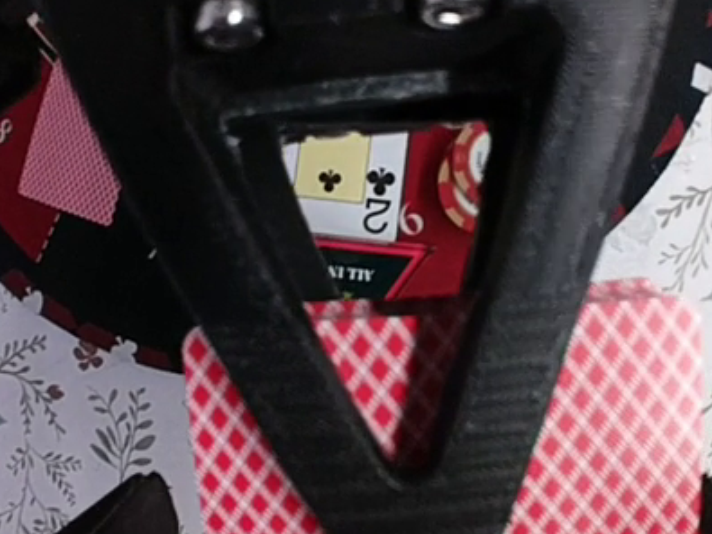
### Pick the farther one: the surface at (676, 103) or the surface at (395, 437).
The surface at (676, 103).

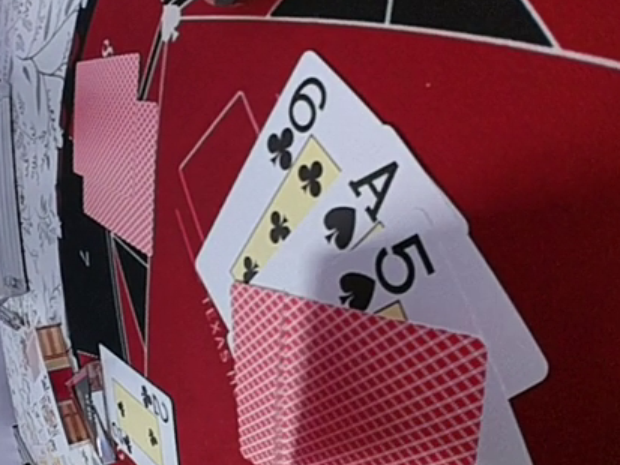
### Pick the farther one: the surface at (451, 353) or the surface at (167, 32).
The surface at (167, 32).

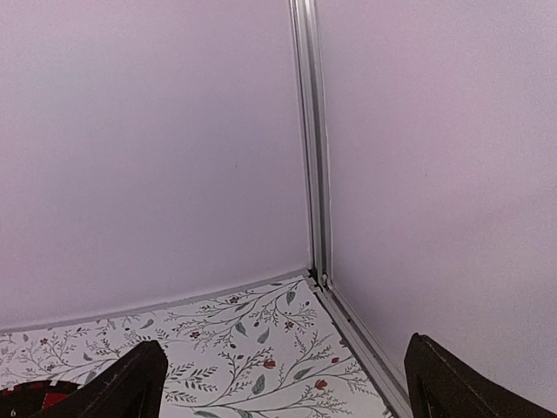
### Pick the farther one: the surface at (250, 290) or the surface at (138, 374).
The surface at (250, 290).

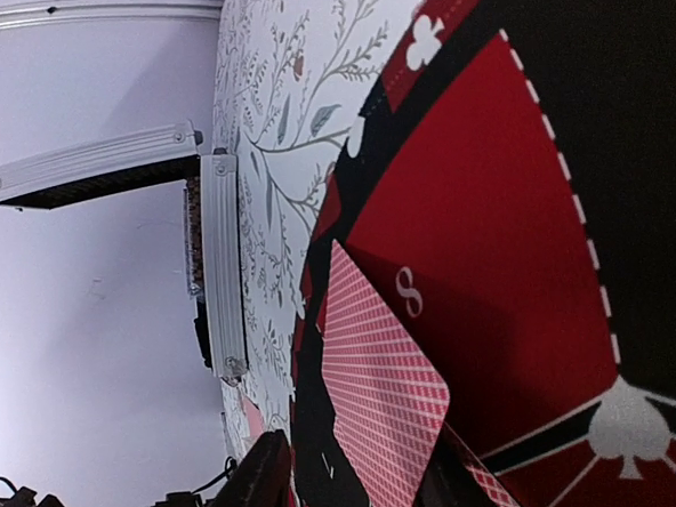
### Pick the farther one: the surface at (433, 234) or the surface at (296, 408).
The surface at (296, 408).

